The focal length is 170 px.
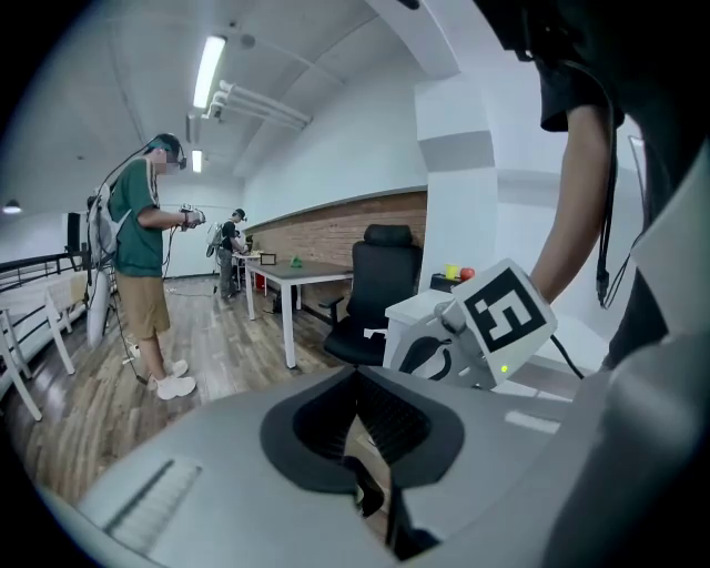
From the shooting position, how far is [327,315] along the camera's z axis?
7.122 feet

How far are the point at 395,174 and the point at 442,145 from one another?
0.460m

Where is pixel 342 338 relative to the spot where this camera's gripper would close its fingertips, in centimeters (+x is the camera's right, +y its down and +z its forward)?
(-7.2, 27.2, 83.1)

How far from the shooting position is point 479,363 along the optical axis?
143 millimetres

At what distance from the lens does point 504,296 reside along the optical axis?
0.379 ft

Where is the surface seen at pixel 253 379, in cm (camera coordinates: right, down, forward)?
(-75.8, 73.9, 105.9)

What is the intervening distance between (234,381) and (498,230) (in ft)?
6.945

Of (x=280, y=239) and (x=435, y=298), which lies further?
(x=280, y=239)

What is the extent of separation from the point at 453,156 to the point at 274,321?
244.5cm

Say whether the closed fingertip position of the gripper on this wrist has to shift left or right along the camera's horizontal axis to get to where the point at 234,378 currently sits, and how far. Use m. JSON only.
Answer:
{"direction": "left", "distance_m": 0.914}

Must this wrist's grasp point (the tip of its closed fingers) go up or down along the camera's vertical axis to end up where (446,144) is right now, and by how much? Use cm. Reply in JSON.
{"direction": "up", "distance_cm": 85.0}

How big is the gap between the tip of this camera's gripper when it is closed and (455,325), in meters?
0.126

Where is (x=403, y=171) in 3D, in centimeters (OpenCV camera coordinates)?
(38.1, -85.5, 111.6)

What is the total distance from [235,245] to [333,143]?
2.328 m

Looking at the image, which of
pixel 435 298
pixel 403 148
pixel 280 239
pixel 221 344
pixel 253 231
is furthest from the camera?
pixel 253 231

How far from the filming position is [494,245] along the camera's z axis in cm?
75.5

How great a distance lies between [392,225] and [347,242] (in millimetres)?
639

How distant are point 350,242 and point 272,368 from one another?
142.1 cm

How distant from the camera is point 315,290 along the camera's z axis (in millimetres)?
2291

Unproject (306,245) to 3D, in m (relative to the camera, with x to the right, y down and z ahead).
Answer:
(-0.673, -0.539, 2.342)

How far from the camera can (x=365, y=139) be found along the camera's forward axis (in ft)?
4.246

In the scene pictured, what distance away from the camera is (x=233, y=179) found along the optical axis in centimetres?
413.9

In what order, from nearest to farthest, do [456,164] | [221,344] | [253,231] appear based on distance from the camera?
[456,164], [221,344], [253,231]

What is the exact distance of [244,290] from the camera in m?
3.327

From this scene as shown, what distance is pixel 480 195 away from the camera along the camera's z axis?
2.491 ft

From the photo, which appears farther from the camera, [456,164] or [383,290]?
[383,290]

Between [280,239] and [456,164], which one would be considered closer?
[456,164]
